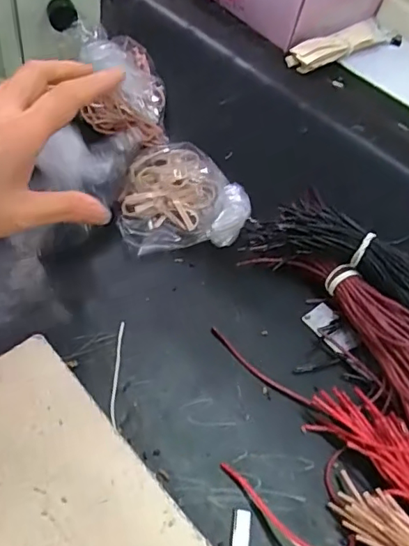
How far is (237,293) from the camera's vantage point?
18.43 inches

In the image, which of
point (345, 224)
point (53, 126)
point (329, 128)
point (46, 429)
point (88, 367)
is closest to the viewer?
point (53, 126)

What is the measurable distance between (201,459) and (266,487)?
0.05 m

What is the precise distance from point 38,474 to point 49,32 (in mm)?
459

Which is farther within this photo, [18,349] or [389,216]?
[389,216]

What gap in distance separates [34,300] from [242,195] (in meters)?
0.19

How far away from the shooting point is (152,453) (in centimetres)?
38.0

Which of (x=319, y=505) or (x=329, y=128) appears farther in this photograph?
(x=329, y=128)

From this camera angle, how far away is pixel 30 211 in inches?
12.01

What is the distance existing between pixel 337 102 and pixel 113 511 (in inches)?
16.78

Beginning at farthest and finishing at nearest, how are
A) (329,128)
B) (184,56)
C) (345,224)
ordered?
(184,56), (329,128), (345,224)

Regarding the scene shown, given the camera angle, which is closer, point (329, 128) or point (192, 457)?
point (192, 457)

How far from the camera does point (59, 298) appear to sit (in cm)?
44.1

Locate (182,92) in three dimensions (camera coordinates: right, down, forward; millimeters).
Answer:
(-24, -194, 574)

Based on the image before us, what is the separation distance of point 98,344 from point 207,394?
94 mm

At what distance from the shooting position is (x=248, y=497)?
37.3 centimetres

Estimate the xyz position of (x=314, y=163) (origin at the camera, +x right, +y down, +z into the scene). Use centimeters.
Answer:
(10.4, -10.4, 51.8)

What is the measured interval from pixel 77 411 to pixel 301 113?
35.0cm

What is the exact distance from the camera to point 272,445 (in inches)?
15.63

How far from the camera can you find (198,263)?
1.574 feet

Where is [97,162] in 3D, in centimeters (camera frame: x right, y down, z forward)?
(-9.4, -9.6, 46.1)

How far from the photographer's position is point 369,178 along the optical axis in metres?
0.48

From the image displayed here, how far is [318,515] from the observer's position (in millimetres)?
374
